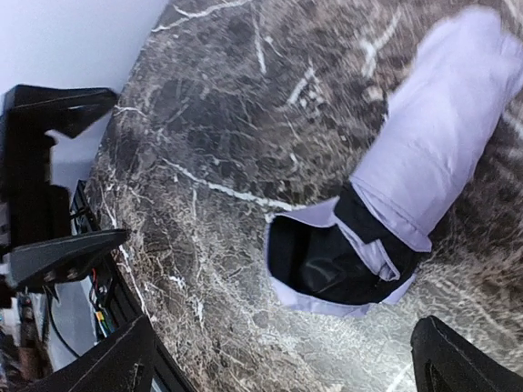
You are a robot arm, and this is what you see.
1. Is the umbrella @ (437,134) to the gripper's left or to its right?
right
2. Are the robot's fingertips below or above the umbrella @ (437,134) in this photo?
below
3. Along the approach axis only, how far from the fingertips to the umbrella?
around 0.063 meters
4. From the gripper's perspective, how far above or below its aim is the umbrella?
0.051 meters up
